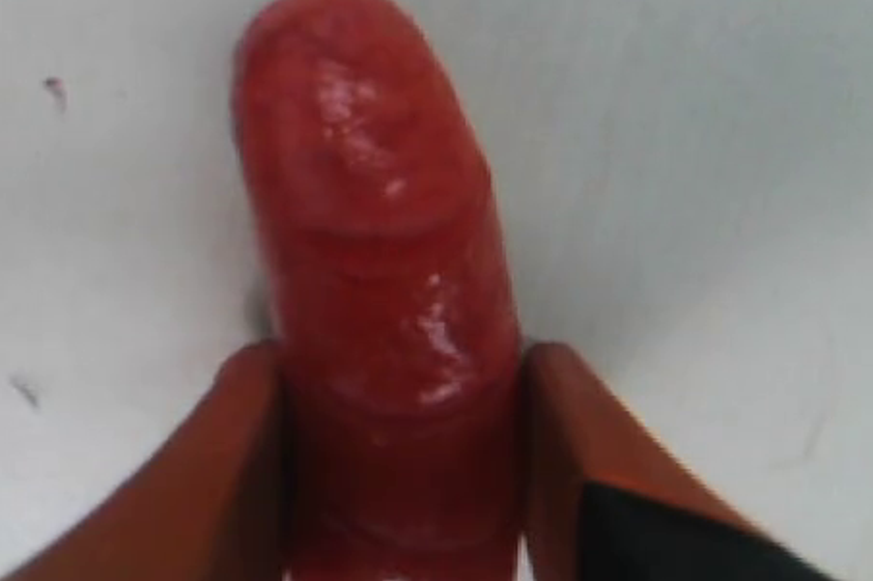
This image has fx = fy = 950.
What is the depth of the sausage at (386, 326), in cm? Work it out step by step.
True size ≈ 2.7 cm
Opposite edges: (280, 337), (516, 314)
Size in the image = √((516 − 280)² + (337 − 314)²) = 237 px
Distance = focal length × true size ÷ size in the image = 950 × 2.7 ÷ 237 = 10.8 cm
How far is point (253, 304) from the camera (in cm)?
11.9
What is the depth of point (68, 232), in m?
0.115
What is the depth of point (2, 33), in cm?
11.1
